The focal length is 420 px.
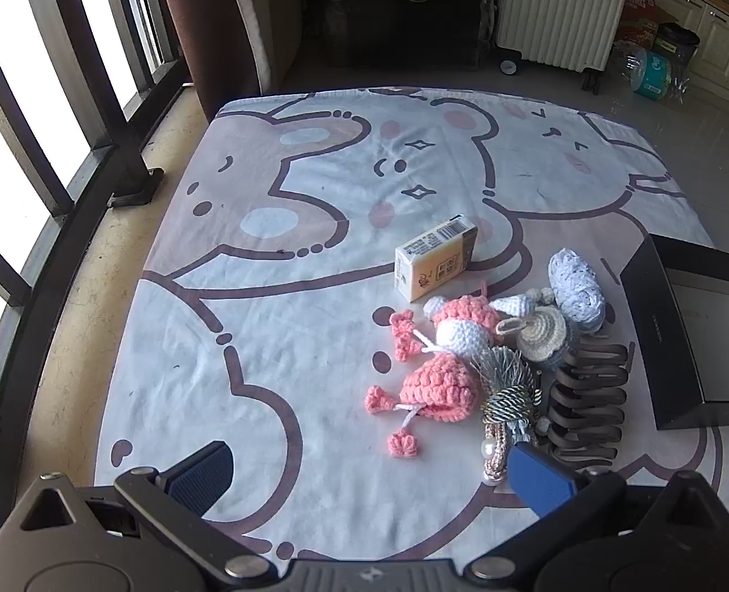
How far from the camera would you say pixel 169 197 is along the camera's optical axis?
0.561 meters

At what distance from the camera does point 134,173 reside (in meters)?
0.535

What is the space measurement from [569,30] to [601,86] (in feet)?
0.861

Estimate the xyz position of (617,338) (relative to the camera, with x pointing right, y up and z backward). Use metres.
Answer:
(0.240, -0.034, -0.342)

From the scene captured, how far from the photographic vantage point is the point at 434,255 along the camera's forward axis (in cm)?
33.3

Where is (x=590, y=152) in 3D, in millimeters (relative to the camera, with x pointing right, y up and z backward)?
(326, 220, -521)

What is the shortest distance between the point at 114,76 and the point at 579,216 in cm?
68.5

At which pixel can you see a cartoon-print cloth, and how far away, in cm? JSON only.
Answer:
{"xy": [316, 221], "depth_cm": 42.8}

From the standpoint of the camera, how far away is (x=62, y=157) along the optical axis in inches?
16.44

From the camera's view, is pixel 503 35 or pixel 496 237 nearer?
pixel 496 237

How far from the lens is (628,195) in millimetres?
469

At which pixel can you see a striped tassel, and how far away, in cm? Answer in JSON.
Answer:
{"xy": [508, 388], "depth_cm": 28.3}

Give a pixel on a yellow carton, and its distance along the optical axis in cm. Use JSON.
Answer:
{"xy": [434, 257], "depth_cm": 33.6}

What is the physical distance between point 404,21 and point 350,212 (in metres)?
0.775

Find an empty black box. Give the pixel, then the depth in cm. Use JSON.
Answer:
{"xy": [651, 310], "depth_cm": 32.3}

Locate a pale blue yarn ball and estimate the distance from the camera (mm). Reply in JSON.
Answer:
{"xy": [578, 288], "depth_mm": 332}

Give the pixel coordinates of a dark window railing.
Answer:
(37, 176)

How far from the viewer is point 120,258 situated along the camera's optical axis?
0.493m

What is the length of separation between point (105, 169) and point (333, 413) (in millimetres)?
437

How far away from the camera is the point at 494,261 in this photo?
392mm

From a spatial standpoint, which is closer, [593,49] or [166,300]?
[166,300]

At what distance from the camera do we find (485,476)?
27.6cm

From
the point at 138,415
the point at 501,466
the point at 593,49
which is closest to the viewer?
the point at 501,466
